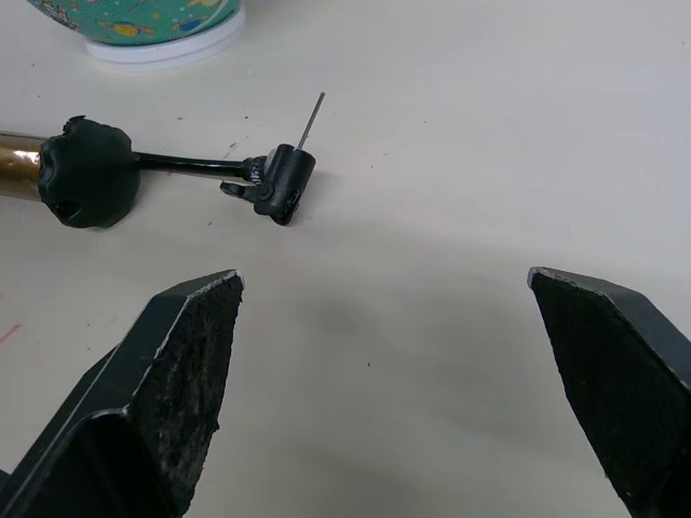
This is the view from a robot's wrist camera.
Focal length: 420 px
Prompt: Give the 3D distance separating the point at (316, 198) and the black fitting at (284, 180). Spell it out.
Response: seventeen millimetres

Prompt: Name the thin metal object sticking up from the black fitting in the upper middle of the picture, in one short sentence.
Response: It is a needle.

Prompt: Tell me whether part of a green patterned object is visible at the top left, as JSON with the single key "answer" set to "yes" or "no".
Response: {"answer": "yes"}

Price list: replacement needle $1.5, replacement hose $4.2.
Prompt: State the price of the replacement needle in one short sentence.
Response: The replacement needle costs $1.5.

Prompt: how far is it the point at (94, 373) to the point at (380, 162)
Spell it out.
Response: one hundred forty-eight millimetres

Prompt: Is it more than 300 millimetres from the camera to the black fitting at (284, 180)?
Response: no

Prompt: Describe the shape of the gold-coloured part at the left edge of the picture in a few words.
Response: A cylindrical tube

